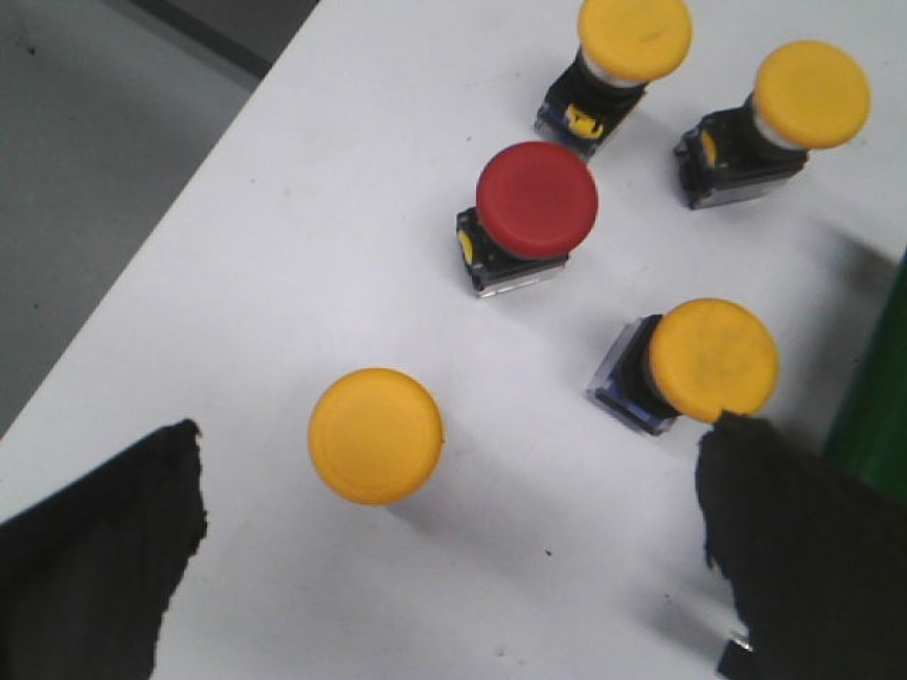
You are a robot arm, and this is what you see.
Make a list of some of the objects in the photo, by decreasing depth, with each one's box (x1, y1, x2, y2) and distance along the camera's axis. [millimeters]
- green object: [825, 255, 907, 502], 214 mm
- red round disc: [476, 142, 598, 259], 213 mm

